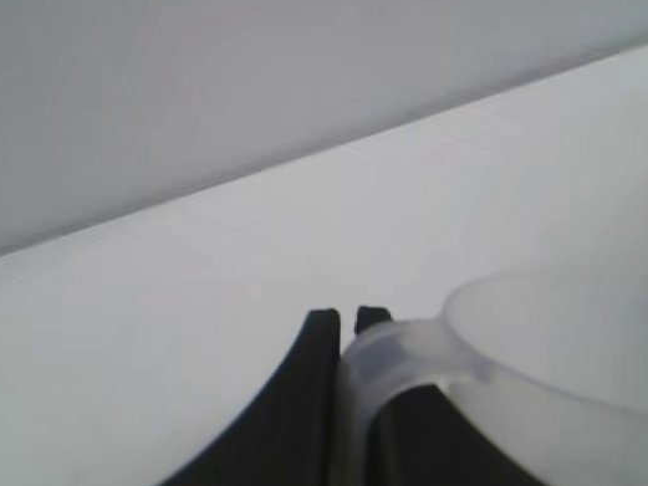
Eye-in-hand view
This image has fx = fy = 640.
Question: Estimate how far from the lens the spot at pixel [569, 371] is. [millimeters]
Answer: 214 mm

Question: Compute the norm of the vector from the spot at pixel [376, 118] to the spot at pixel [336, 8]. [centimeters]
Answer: 7.0 cm

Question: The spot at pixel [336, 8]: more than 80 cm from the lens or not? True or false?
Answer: false

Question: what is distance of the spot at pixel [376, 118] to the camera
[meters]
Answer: 0.366 m

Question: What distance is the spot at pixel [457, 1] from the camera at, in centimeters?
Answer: 33.3 cm

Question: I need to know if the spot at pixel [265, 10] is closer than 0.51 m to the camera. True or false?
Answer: true

